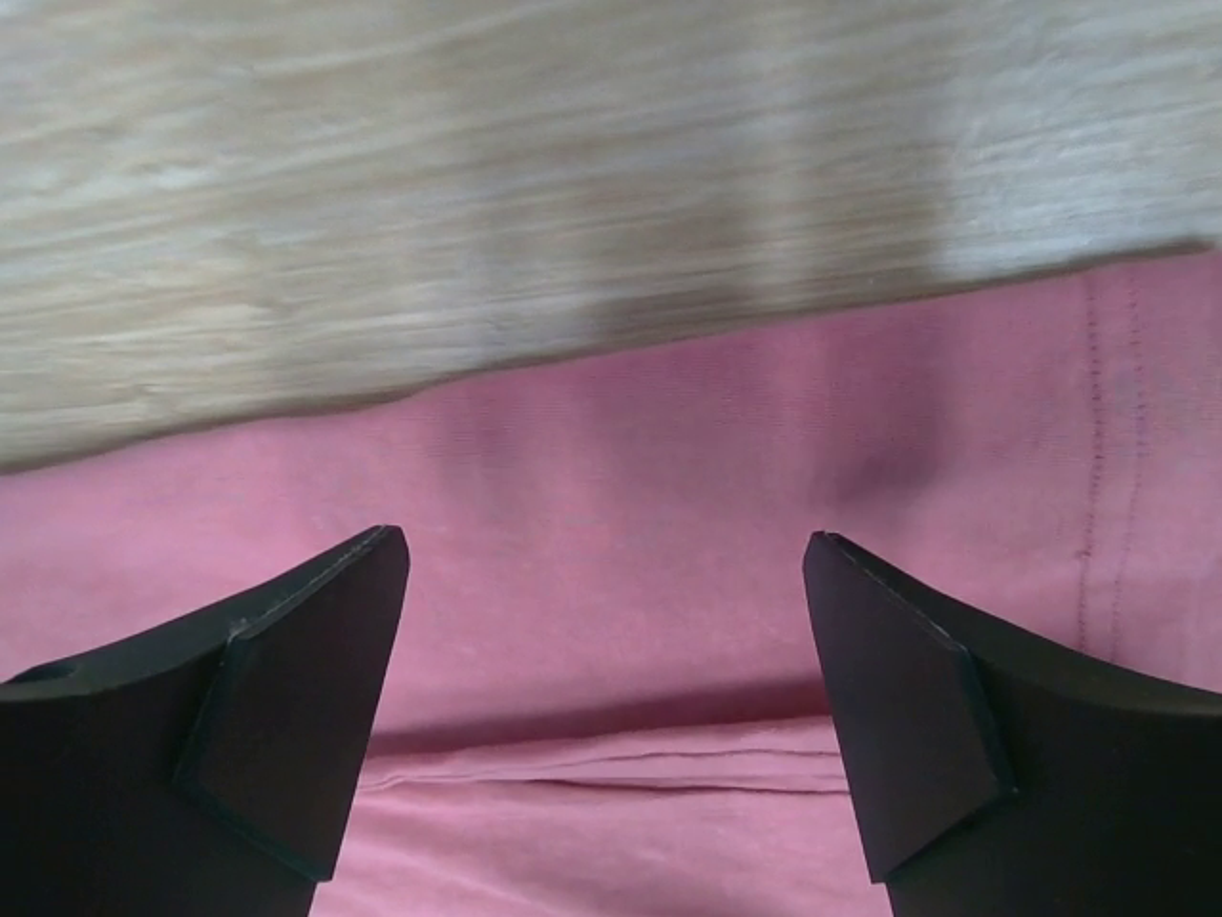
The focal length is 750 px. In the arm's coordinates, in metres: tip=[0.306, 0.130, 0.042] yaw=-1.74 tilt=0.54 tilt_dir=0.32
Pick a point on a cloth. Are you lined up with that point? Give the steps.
Cloth: at (604, 740)
Going straight down, the gripper lands at: (631, 495)
Offset right in the image: about -0.008 m
Offset up in the image: about -0.077 m
Image right, in the arm's axes = (cos(yaw), sin(yaw)) = (cos(-1.74), sin(-1.74)) = (-0.168, -0.986)
Image up, in the arm's axes = (-sin(yaw), cos(yaw)) = (0.986, -0.168)
Move = offset right * image right + offset up * image up = -0.008 * (-0.168, -0.986) + (-0.077) * (0.986, -0.168) = (-0.075, 0.021) m
Target = tip + move = (0.306, 0.130) + (-0.075, 0.021) = (0.231, 0.151) m
Length of the move = sqrt((-0.075)^2 + 0.021^2) = 0.078 m
Lined up (within 0.02 m)? 0.078 >= 0.02, so no
